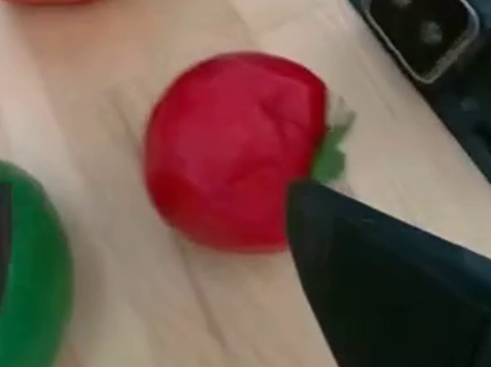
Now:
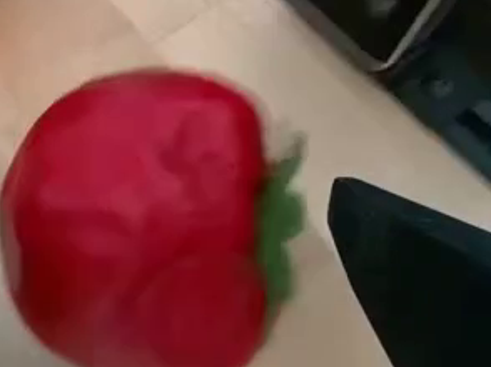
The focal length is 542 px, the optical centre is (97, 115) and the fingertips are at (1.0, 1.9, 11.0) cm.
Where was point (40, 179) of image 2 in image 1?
[183, 115]
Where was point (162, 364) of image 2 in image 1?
[233, 238]
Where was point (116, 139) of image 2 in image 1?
[233, 96]
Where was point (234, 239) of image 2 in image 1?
[296, 169]
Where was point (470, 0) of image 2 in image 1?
out of view
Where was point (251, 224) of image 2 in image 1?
[308, 163]
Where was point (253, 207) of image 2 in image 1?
[311, 153]
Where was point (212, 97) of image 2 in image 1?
[299, 79]
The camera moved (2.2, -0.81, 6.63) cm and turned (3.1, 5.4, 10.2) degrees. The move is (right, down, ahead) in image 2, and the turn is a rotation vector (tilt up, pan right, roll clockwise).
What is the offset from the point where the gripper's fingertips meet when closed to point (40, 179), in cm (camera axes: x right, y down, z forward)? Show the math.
Same point in image 1: (183, 115)
Lens distortion: small
With the camera's turn undone = (183, 115) rotated by (-3.1, -5.4, -10.2) degrees = (133, 133)
Disparity in x = 133 - 40 = 93 px
Pixels from centre = 133 - 97 = 36 px
Depth = (focal length * move right - pixels from centre * move ahead) / disparity = (542 * 2.2 - 36 * 6.63) / 93 = (1192.4 - 238.68) / 93 = 953.72 / 93 = 10.3 cm
Right of the camera = (x - centre x) * depth / focal length = (40 - 97) * 10.3 / 542 = -1.1 cm
Down from the camera = (y - centre y) * depth / focal length = (179 - 115) * 10.3 / 542 = 1.2 cm
From the fingertips = (right, down, depth) - fingertips = (-1.1, 1.2, 10.3) - (1.0, 1.9, 11.0) = (-2.1, -0.7, -0.7) cm
Between the fingers? maybe
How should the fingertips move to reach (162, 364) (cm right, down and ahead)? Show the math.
Same point in image 1: (233, 238)
Lens distortion: small
With the camera's turn undone = (233, 238) rotated by (-3.1, -5.4, -10.2) degrees = (203, 245)
Disparity in y = 245 - 364 = -119 px
Pixels from centre = 245 - 115 = 130 px
Depth = (focal length * move down - pixels from centre * move ahead) / disparity = (542 * (-0.81) - 130 * 6.63) / (-119) = (-439.02 - 861.9) / (-119) = -1300.92 / (-119) = 10.9 cm
Right of the camera = (x - centre x) * depth / focal length = (162 - 97) * 10.9 / 542 = 1.3 cm
Down from the camera = (y - centre y) * depth / focal length = (364 - 115) * 10.9 / 542 = 5.0 cm
From the fingertips = (right, down, depth) - fingertips = (1.3, 5.0, 10.9) - (1.0, 1.9, 11.0) = (0.3, 3.1, -0.1) cm
Between the fingers? no
